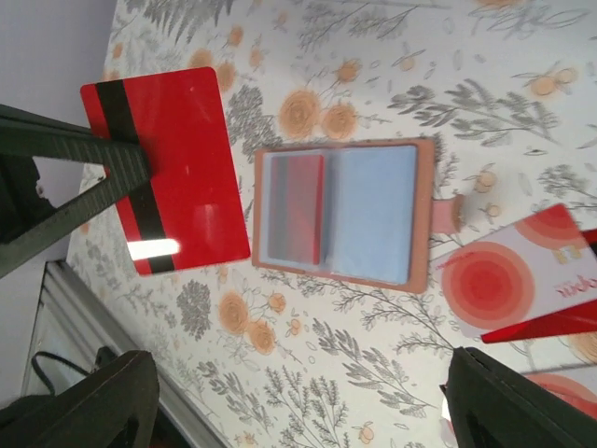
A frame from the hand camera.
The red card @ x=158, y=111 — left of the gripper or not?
Yep.
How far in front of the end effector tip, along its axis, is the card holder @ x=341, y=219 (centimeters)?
About 20.3 cm.
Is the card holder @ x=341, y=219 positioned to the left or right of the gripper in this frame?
Right.
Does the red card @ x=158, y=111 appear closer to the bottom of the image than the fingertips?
Nope.
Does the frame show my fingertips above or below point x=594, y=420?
Above.
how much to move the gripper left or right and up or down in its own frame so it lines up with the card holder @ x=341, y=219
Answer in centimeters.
2.5 cm to the right / 5.2 cm down.
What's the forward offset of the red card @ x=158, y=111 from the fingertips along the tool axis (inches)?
About 3.6 in.
